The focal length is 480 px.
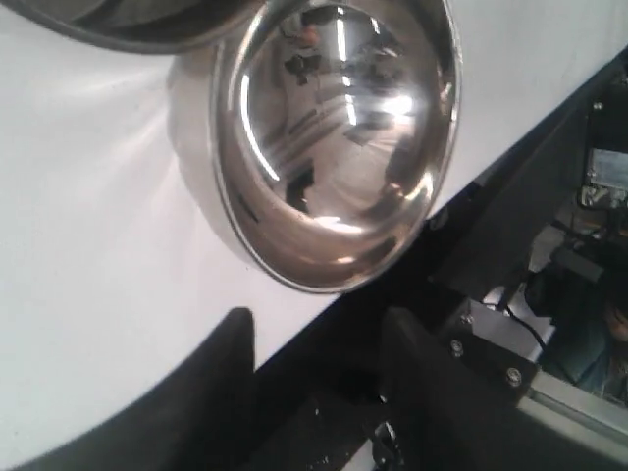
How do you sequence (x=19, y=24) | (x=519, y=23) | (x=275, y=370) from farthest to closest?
(x=519, y=23) → (x=275, y=370) → (x=19, y=24)

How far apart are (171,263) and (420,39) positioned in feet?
0.47

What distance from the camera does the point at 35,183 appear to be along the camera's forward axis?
0.16 m

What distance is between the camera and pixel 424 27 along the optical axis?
204 millimetres

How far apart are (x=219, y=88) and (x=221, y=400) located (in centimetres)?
10.0

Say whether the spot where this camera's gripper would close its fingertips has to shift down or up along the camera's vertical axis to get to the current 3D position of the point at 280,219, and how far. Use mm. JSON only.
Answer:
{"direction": "up", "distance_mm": 30}

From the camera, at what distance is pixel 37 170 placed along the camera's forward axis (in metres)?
0.16

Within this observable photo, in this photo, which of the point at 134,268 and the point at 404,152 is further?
the point at 404,152

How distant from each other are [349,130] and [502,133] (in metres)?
0.26

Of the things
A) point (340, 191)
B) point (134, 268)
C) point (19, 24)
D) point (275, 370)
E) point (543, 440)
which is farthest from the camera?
point (275, 370)

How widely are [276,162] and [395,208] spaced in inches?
2.71

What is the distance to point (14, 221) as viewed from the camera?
0.16m

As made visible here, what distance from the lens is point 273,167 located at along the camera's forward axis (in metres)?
0.20

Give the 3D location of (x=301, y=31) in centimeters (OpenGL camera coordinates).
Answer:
(-0.4, 7.1, -18.9)

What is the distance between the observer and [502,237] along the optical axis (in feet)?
1.87

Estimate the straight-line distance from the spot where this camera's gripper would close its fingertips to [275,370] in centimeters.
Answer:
18.4

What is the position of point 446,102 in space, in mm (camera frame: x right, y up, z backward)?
(63, 52, -226)

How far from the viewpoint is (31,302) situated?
0.17m

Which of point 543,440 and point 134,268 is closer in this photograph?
point 543,440

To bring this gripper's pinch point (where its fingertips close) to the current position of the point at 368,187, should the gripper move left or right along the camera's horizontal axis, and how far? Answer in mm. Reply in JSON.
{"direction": "right", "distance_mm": 25}

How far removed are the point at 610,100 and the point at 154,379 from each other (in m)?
0.61

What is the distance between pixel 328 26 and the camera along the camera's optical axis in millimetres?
192

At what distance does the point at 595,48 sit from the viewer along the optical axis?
55.0cm

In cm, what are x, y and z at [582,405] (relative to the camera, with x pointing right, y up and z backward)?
(20.1, -14.3, -36.2)

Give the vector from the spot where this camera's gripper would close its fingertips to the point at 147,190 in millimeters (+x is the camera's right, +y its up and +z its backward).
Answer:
(-67, 41, -72)

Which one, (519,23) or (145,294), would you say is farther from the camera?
(519,23)

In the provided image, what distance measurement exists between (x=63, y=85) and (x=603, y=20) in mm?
590
